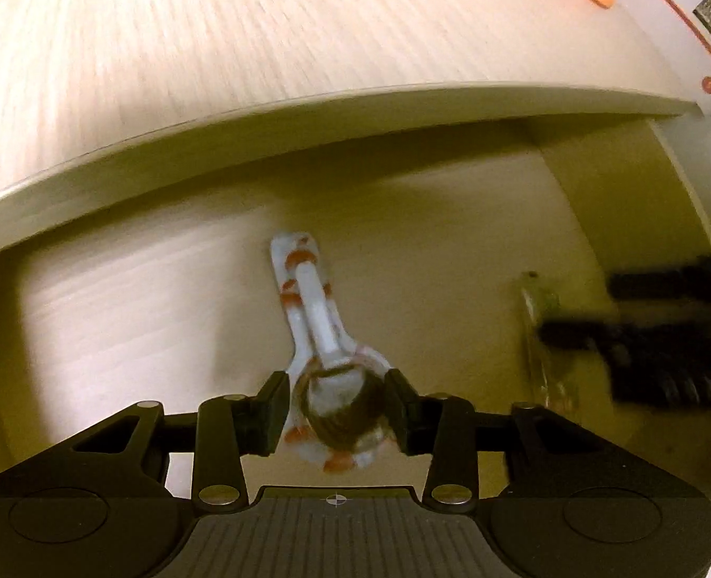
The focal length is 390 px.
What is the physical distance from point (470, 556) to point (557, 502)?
2.0 centimetres

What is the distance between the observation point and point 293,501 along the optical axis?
6.0 centimetres

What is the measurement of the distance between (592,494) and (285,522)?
53 mm

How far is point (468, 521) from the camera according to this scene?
54mm

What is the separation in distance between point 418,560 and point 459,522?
10mm

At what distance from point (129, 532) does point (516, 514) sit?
0.061 metres

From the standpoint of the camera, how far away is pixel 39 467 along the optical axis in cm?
5.5

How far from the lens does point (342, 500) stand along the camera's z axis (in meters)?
0.061

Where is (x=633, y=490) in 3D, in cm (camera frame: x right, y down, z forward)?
(5.2, 3.7, 5.4)

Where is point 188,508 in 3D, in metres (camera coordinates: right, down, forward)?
(-0.027, 0.037, 0.056)

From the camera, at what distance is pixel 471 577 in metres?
0.043

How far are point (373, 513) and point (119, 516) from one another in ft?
0.136

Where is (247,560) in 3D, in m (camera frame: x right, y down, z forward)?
(-0.015, 0.038, 0.046)

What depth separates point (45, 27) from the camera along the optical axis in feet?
0.194

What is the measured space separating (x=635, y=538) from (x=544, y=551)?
1.7 cm

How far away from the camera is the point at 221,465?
7.0 centimetres

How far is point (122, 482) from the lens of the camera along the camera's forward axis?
5.8 cm

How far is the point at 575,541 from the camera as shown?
4.6 cm
